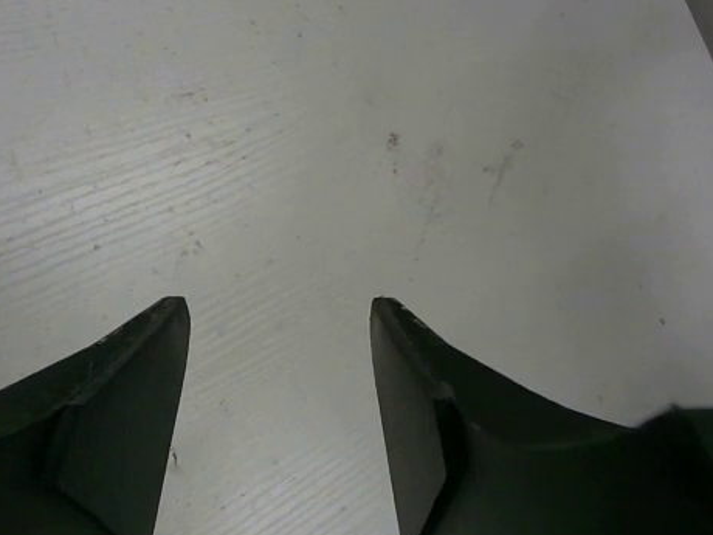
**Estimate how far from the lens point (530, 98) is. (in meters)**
0.408 meters.

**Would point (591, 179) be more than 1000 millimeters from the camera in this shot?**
Nope.

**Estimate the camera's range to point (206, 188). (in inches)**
10.6 inches.

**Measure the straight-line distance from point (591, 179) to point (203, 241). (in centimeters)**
28.4 centimeters.

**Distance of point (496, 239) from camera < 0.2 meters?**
Nope.

